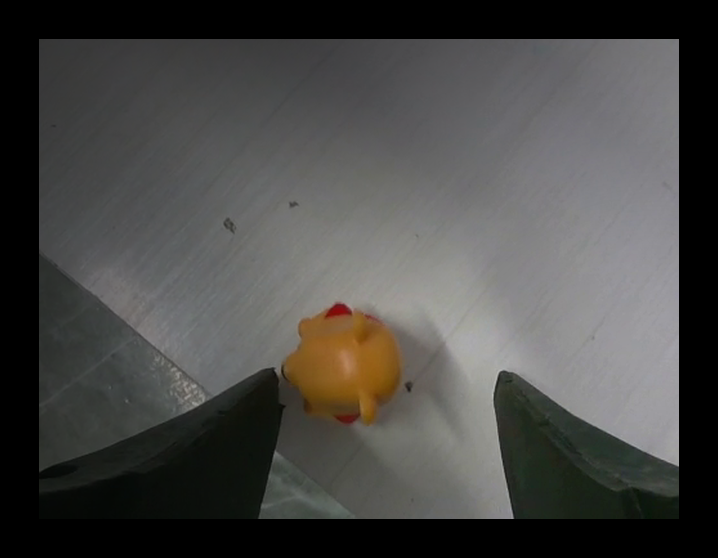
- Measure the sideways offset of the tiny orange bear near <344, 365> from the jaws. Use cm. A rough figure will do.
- left by 1 centimetre
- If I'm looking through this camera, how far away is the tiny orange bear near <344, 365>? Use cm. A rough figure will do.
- 13 centimetres
